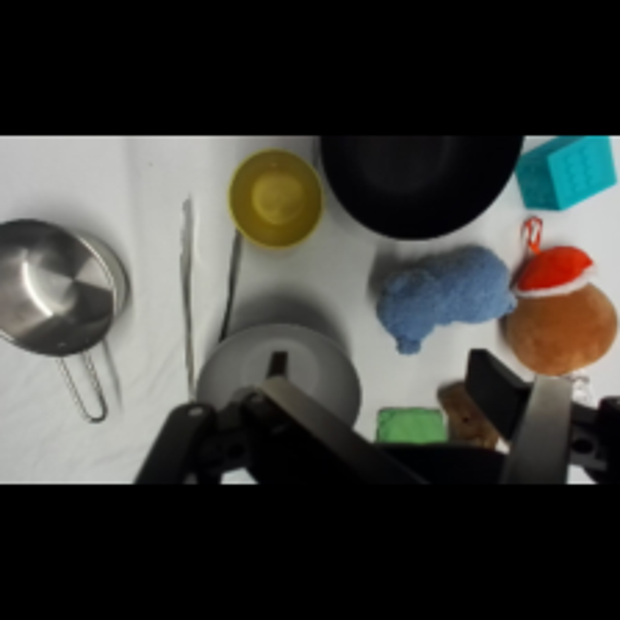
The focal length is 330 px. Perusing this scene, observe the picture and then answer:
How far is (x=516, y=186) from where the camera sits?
1.167 feet

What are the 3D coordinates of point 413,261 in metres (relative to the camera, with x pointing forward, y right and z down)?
(0.375, 0.115, -0.059)

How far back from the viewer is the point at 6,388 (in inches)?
15.48

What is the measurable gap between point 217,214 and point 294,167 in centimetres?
9.4

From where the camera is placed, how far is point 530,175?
0.332 meters

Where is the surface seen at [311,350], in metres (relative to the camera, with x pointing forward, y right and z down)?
(0.395, 0.000, 0.042)

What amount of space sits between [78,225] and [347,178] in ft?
0.912

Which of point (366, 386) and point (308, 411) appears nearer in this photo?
point (308, 411)

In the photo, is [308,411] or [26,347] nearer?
[308,411]

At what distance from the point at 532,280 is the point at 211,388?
1.184ft

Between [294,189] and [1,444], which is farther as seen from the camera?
[1,444]

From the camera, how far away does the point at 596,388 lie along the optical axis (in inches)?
17.25

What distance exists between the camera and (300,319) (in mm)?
389

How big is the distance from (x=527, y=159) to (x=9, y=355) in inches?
23.37

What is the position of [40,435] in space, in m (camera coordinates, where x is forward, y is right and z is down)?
(0.415, -0.336, 0.152)

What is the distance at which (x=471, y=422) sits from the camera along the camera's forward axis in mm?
393

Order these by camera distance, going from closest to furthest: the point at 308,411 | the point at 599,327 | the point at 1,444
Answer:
the point at 308,411
the point at 599,327
the point at 1,444

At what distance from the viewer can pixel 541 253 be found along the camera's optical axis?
0.361 meters

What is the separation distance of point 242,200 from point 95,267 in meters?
0.177

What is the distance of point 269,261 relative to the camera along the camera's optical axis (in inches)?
14.45

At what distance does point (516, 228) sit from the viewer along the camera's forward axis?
37.0 cm

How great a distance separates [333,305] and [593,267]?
0.266m

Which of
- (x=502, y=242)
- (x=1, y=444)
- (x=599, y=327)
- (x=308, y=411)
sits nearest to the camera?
(x=308, y=411)
